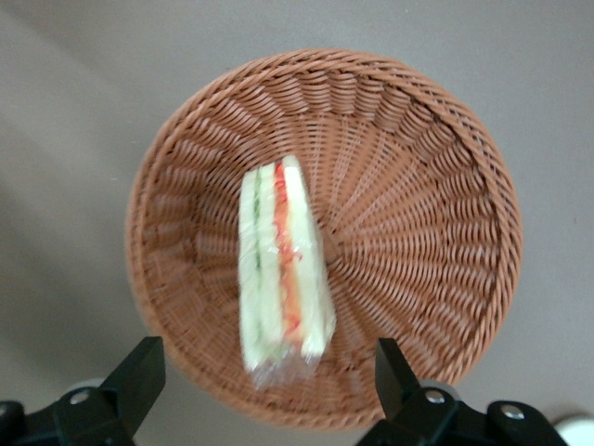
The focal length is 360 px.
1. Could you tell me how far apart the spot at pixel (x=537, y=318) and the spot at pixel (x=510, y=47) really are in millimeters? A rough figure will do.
233
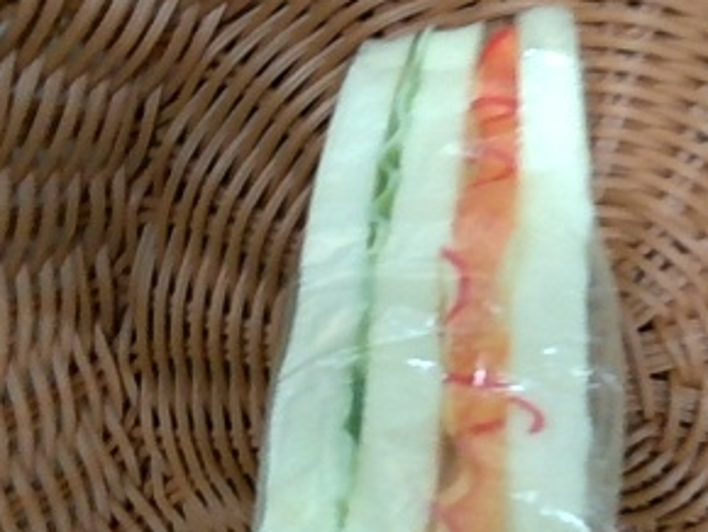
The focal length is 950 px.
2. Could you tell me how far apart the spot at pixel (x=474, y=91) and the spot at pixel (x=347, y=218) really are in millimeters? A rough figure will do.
34
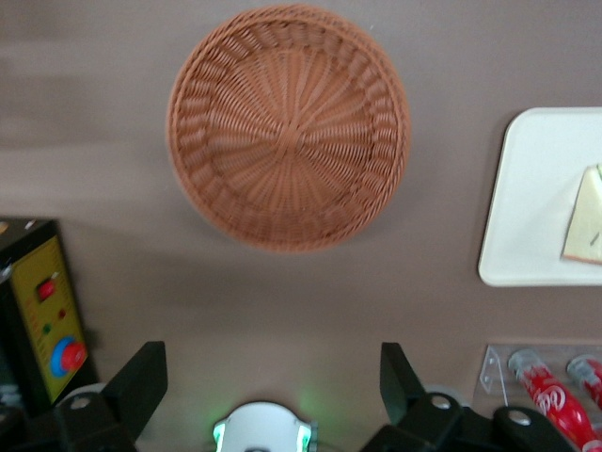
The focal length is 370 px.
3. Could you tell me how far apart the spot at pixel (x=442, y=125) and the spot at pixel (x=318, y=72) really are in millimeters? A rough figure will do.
180
